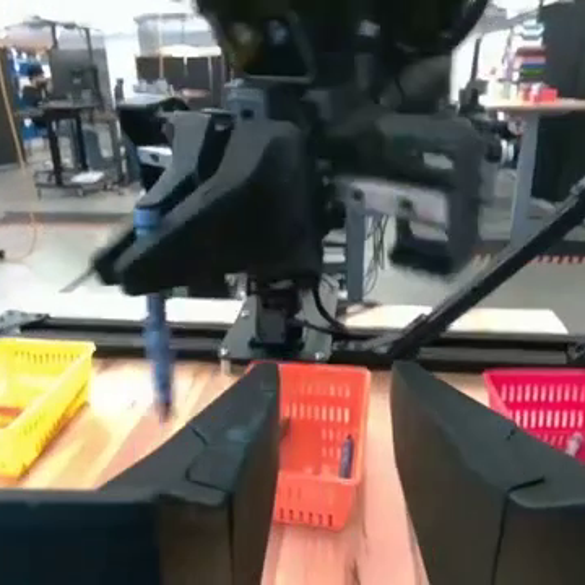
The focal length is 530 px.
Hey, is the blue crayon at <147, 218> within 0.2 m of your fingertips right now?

Yes.

